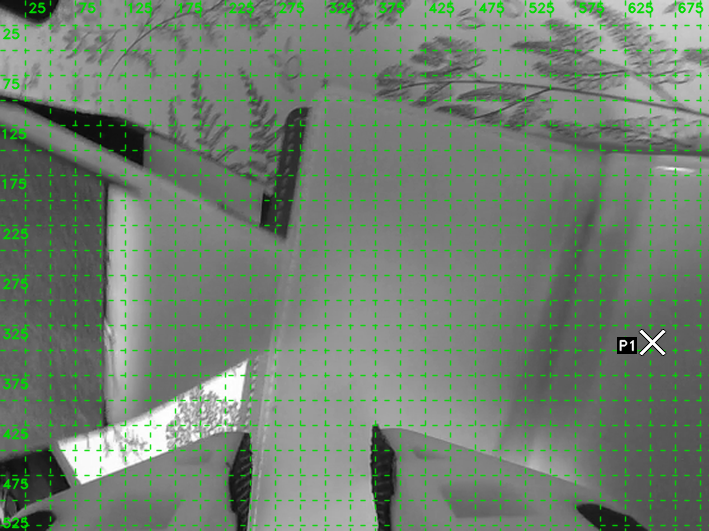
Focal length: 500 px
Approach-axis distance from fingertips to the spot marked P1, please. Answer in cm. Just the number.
1.1

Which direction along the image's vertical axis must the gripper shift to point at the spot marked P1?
up

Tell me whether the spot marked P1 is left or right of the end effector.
right

